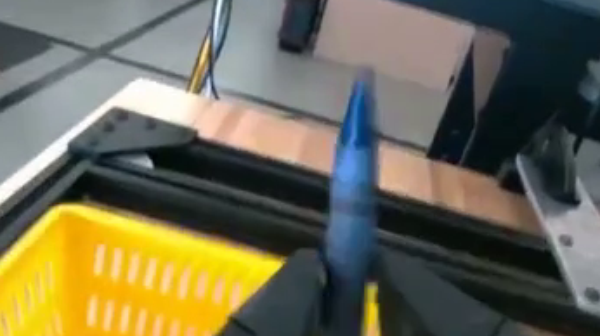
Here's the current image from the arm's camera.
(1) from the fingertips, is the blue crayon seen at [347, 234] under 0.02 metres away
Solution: Yes.
